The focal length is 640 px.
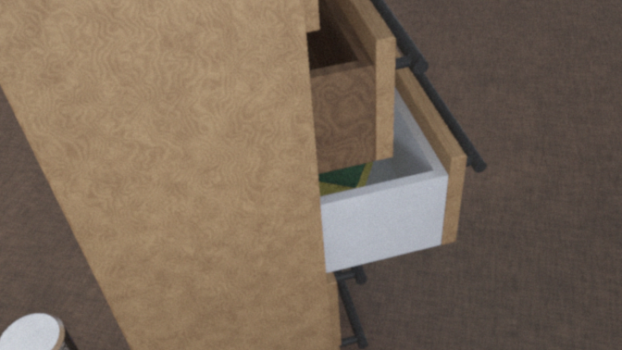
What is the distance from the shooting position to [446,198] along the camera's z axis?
1.601ft

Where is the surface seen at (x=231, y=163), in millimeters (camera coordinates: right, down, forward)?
(-48, -7, 387)

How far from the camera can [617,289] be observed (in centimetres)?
75.9

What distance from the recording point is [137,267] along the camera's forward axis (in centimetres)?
42.8

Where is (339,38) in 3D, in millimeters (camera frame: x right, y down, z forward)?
(19, -92, 432)

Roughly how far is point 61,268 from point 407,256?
1.485 feet

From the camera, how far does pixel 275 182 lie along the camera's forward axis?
0.41 m

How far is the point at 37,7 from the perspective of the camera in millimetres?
294

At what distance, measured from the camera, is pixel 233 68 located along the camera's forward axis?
1.123 feet

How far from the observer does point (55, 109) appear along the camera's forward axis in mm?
332

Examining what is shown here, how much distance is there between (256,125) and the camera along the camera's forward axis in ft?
1.22

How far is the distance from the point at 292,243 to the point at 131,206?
0.384ft

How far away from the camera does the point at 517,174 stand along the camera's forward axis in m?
0.91

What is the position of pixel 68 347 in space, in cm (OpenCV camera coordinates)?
(-24.0, 17.1, 63.3)
